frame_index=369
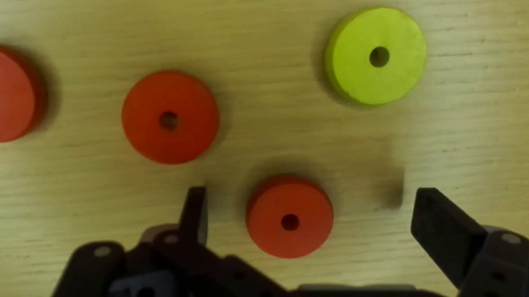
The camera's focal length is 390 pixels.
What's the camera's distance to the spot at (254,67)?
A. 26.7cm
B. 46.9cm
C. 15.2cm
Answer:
C
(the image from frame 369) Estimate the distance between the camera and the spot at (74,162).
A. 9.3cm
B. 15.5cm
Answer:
B
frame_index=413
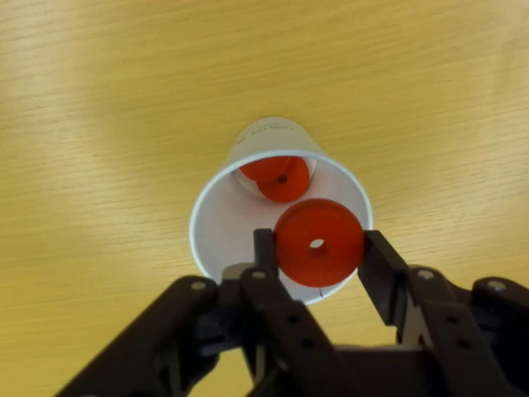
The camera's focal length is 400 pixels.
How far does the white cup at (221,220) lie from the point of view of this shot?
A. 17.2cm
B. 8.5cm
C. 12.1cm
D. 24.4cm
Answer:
D
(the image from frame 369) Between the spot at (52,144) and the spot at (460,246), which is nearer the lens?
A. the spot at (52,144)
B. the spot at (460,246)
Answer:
B
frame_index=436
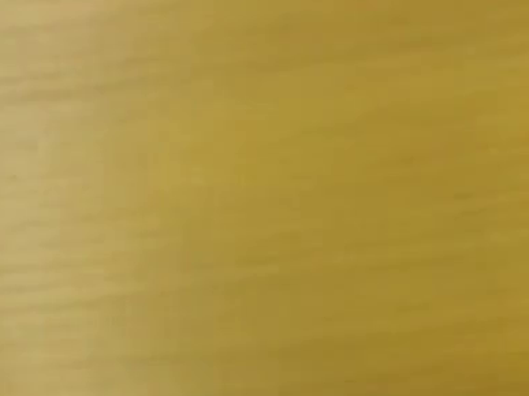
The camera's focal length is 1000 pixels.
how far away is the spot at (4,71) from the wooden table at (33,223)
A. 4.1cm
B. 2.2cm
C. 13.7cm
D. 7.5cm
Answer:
A
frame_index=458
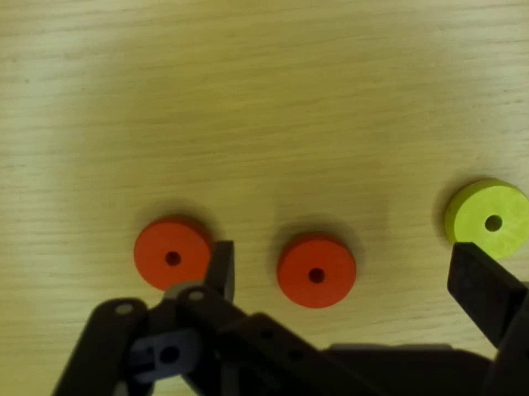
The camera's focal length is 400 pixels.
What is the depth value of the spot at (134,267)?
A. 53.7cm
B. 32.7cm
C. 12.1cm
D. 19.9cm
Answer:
D
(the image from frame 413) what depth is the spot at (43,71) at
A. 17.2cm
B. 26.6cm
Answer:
B
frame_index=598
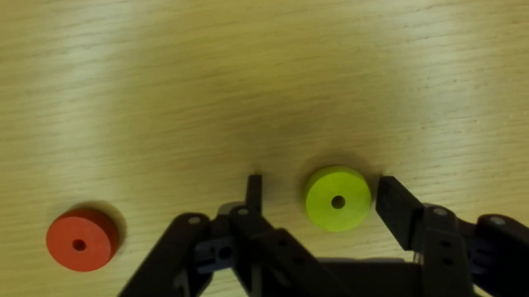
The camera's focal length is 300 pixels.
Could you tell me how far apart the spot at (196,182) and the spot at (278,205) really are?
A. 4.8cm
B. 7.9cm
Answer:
A
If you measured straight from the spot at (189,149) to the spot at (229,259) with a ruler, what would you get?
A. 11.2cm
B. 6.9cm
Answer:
B
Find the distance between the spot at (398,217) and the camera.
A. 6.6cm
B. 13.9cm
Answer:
B
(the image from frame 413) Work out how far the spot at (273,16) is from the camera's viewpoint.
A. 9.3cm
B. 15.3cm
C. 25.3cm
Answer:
C
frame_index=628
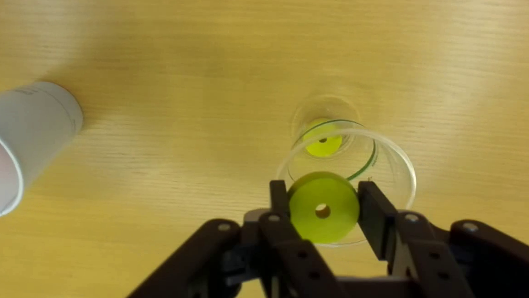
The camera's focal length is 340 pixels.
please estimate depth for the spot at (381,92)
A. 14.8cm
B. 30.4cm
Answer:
B
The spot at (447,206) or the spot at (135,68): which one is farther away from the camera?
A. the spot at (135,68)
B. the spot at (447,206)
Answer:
B
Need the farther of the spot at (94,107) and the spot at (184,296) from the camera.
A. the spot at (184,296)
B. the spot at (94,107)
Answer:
B
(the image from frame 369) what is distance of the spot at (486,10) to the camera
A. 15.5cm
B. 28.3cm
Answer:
A
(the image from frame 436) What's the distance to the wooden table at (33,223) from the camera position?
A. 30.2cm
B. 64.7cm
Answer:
A
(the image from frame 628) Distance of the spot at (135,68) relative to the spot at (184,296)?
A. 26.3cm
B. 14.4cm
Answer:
A
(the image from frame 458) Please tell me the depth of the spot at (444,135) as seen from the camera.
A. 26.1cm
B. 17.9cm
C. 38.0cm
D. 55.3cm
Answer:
B
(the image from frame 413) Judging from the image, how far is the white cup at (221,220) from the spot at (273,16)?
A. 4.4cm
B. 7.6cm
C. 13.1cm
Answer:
C
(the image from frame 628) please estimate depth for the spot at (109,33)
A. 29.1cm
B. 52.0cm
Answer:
A
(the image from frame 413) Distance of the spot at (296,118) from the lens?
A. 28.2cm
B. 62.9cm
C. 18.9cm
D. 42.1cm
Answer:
A
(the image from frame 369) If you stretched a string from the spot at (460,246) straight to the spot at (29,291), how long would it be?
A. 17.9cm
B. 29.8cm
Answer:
A
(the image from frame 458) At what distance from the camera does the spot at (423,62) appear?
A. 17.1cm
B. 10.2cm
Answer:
A
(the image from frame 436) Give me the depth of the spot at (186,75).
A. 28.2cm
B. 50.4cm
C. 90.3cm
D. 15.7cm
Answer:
A
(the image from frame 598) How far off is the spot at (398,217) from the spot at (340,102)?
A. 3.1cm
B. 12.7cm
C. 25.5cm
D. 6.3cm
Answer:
D
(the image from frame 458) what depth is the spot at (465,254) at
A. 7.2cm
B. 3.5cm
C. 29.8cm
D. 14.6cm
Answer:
D
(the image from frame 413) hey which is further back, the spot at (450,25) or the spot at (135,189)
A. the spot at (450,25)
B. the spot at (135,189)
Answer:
B
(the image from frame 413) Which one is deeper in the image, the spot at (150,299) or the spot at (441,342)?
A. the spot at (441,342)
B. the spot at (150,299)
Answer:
B
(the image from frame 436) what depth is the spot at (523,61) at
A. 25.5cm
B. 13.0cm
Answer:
A
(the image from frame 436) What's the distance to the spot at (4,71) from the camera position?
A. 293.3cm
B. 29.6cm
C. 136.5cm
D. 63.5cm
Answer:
B
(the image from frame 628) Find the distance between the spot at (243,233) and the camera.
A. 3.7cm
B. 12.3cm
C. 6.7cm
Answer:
B
